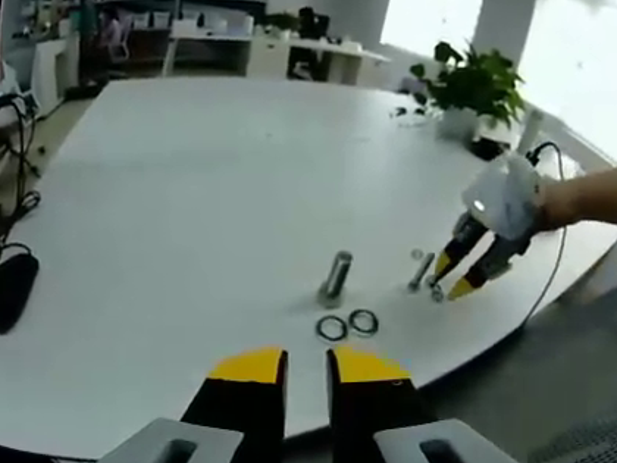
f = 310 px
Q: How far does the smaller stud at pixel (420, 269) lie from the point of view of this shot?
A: It's about 0.390m away.
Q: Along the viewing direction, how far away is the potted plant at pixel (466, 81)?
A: I'd estimate 0.859m.
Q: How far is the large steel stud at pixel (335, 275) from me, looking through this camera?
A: Approximately 0.332m.
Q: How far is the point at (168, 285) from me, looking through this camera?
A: I'd estimate 0.325m.
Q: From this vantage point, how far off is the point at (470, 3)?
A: Roughly 2.427m from the viewpoint.
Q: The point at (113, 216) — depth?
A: Around 0.389m.
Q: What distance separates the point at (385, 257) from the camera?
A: Looks like 0.432m.
